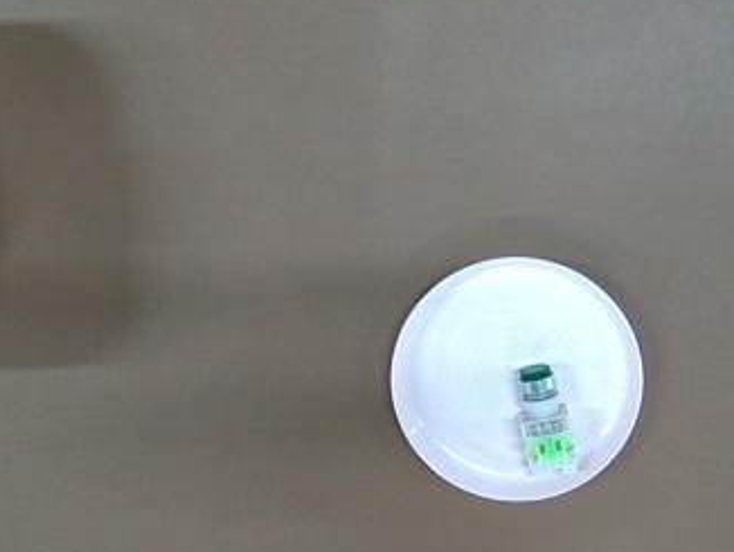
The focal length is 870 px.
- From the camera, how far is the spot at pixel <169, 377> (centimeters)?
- 69.2 centimeters
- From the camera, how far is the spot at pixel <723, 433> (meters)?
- 0.626 meters
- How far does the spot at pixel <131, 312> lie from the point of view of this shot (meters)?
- 0.689 meters
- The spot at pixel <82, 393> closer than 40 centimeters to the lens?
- no
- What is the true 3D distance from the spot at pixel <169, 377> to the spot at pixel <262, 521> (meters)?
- 0.135 meters
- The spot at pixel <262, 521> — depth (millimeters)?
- 697 millimeters
